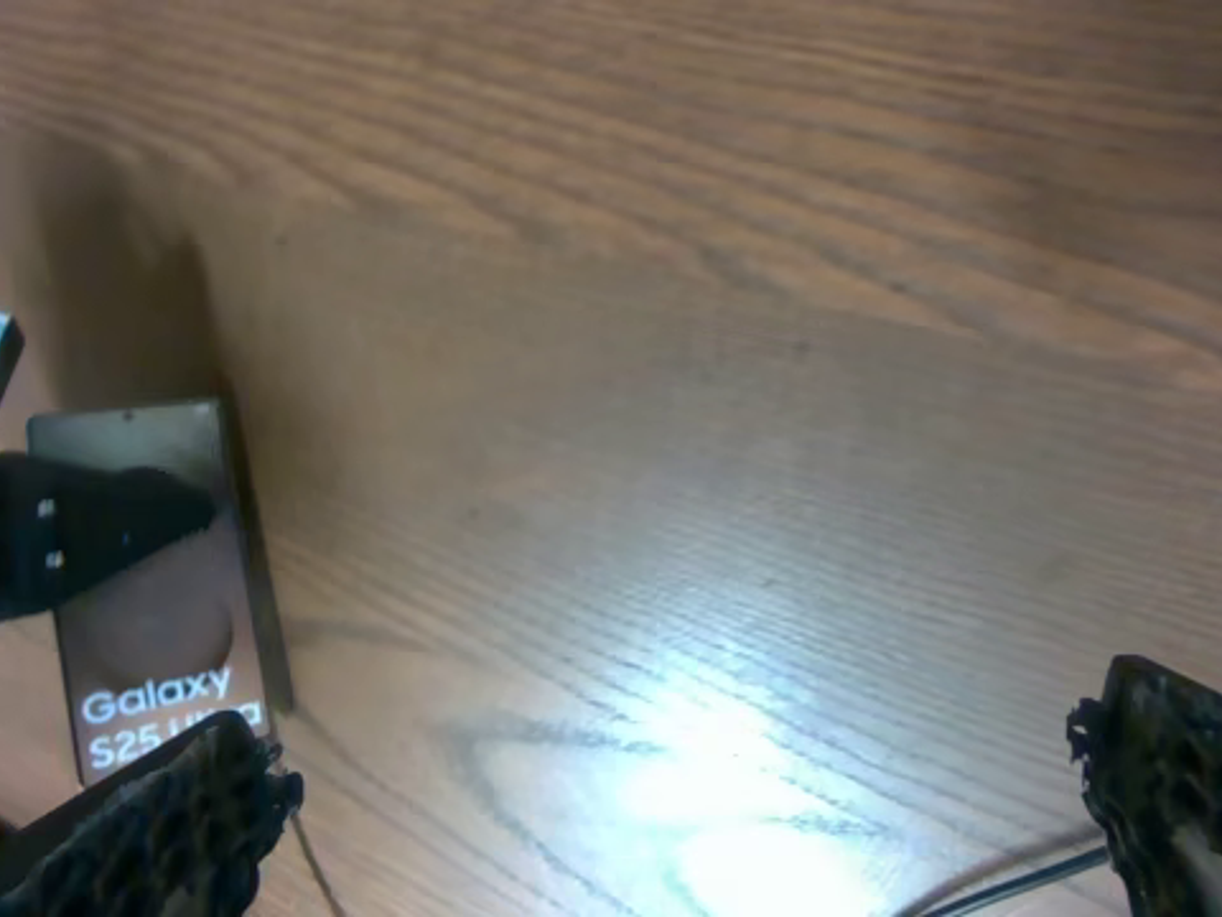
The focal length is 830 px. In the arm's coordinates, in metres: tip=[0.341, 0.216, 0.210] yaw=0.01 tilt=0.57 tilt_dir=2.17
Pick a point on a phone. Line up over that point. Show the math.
Phone: pixel (166, 635)
Spot straight below the gripper: (855, 571)
Error right in the image ≈ -0.296 m
Error up in the image ≈ -0.037 m
Image right, in the arm's axes = (cos(yaw), sin(yaw)) = (cos(0.01), sin(0.01)) = (1.000, 0.010)
Image up, in the arm's axes = (-sin(yaw), cos(yaw)) = (-0.010, 1.000)
Move = error right × image right + error up × image up = -0.296 × (1.000, 0.010) + (-0.037) × (-0.010, 1.000) = (-0.296, -0.040) m
Goal = tip + move = (0.341, 0.216) + (-0.296, -0.040) = (0.045, 0.176) m
Distance to move = √((-0.296)² + (-0.040)²) = 0.299 m
Lined up before moving (within 0.02 m)? 0.299 ≥ 0.02, so no
